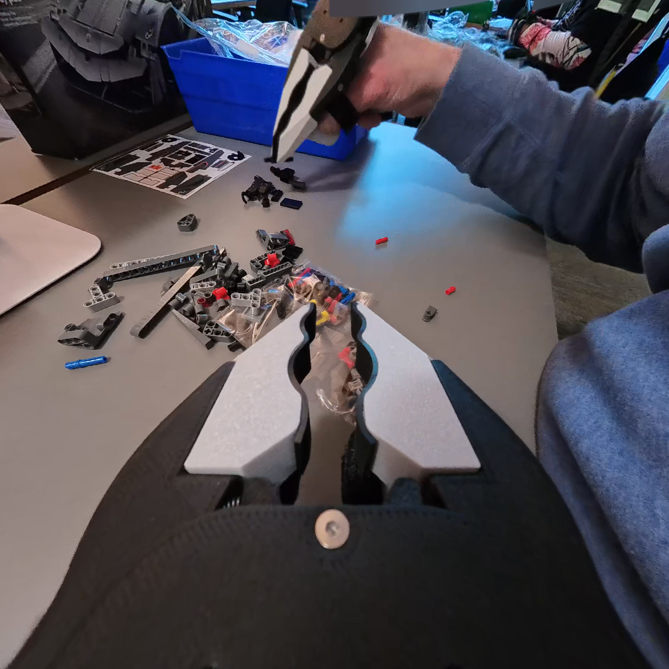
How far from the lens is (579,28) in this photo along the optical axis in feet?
3.954

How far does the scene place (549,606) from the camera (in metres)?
0.041

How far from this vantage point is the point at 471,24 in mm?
1829

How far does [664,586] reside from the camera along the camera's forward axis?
0.112 metres

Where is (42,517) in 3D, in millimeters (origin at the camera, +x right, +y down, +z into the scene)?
(-156, 98, 150)

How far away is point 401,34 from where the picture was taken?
271 millimetres

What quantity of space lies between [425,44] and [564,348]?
316mm

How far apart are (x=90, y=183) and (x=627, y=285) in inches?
86.39

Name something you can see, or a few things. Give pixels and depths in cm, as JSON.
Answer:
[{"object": "dark box", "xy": [73, 73], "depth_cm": 35.7}, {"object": "blue pin", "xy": [86, 362], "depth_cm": 20.1}, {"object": "sticker sheet", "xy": [169, 164], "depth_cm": 40.2}, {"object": "grey table", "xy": [416, 201], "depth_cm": 38.1}, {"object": "blue bin", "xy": [231, 89], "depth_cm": 40.7}]

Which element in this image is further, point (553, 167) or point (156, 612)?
point (553, 167)

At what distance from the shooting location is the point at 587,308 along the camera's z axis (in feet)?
4.507

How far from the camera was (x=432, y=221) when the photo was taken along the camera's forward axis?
354 mm

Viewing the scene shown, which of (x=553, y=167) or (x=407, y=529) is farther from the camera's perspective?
(x=553, y=167)

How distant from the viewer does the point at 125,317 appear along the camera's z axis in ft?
0.769

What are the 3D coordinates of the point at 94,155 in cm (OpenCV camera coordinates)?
(-34.4, -25.6, 40.3)

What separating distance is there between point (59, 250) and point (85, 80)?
0.278 m

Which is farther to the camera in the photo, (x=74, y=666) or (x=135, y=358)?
(x=135, y=358)

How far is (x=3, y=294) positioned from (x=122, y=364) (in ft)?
0.449
